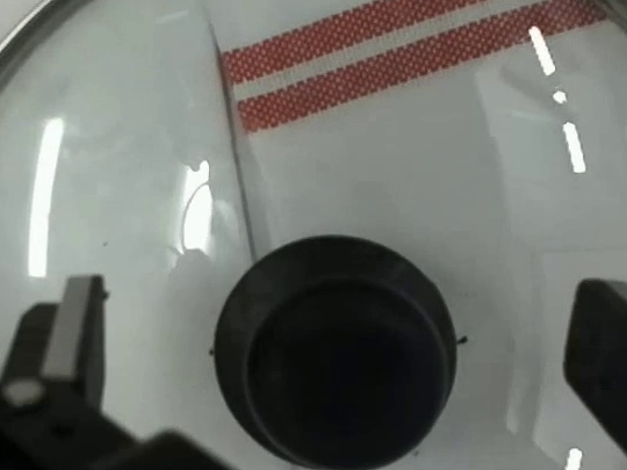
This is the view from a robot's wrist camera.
* **the surface at <221, 166> → the surface at <422, 215> length (centimeters):** 6
* **distance from the surface at <528, 455> to the surface at <141, 418> (centimeters):** 11
* **range to the surface at <101, 158> (centimeters):** 24
* **the surface at <123, 7> camera depth (centimeters):** 24
* **the surface at <123, 7> ↔ the surface at <101, 158> distance (centimeters):** 4
* **the surface at <221, 166> distance to camera (centimeters):** 25
